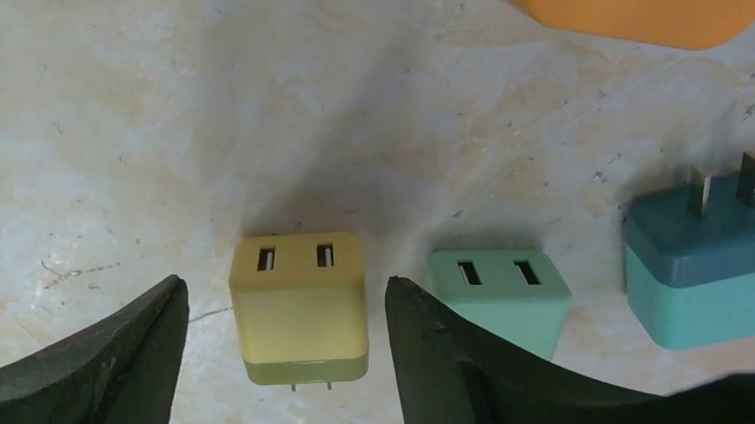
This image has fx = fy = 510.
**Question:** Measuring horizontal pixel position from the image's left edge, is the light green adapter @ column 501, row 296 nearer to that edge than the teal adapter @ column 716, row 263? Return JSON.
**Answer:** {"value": "yes"}

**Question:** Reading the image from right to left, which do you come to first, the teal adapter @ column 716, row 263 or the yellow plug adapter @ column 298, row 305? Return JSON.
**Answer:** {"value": "the teal adapter"}

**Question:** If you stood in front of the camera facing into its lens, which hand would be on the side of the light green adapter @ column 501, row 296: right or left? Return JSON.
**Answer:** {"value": "left"}

